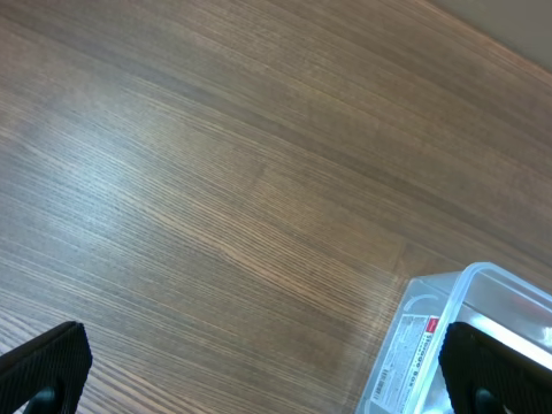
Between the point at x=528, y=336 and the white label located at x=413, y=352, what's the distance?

18.1 cm.

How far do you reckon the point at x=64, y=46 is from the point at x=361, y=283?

36.7 cm.

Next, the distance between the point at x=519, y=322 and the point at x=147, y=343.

36.3 cm.

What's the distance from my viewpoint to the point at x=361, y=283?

36.4 cm.

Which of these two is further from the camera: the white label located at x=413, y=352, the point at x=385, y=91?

The point at x=385, y=91.

